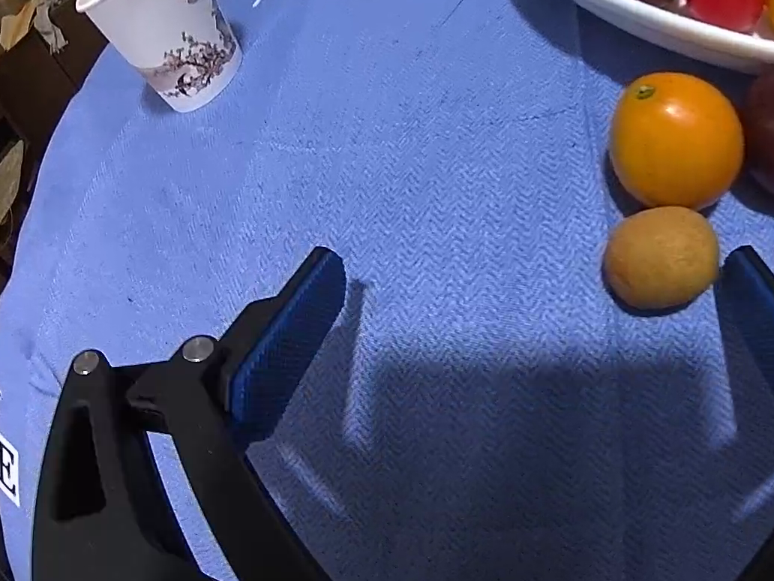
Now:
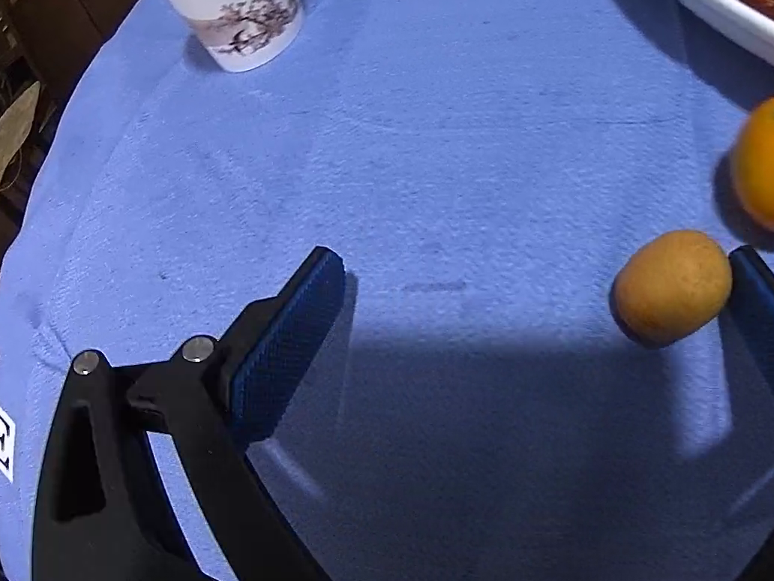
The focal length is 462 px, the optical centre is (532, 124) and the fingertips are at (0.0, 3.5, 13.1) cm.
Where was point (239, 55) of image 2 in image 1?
[185, 97]
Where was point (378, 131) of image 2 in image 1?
[300, 153]
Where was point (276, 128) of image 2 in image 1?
[217, 159]
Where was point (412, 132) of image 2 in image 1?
[329, 150]
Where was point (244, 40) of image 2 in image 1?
[187, 83]
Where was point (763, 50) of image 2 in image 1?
[646, 34]
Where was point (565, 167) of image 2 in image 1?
[460, 167]
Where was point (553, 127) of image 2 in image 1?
[449, 133]
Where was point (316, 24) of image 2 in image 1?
[252, 60]
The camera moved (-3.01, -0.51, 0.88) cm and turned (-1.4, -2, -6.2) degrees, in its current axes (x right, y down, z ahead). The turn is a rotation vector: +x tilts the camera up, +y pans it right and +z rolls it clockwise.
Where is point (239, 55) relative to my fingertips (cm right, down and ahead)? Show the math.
In image 1: (185, 97)
Lens distortion: too large to triangulate
Depth ≈ 18.1 cm
Right of the camera ≈ -13.6 cm
Down from the camera ≈ -3.2 cm
From the fingertips = (right, down, depth) - fingertips = (-13.6, -3.2, 18.1) - (0.0, 3.5, 13.1) = (-13.6, -6.7, 5.0) cm
Would closing now pinch that exact spot? no
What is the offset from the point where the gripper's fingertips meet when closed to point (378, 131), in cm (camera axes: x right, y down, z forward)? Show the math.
In image 1: (300, 153)
Lens distortion: too large to triangulate
Depth ≈ 15.8 cm
Right of the camera ≈ -5.5 cm
Down from the camera ≈ 0.3 cm
From the fingertips = (right, down, depth) - fingertips = (-5.5, 0.3, 15.8) - (0.0, 3.5, 13.1) = (-5.5, -3.2, 2.7) cm
Would closing now pinch that exact spot? no
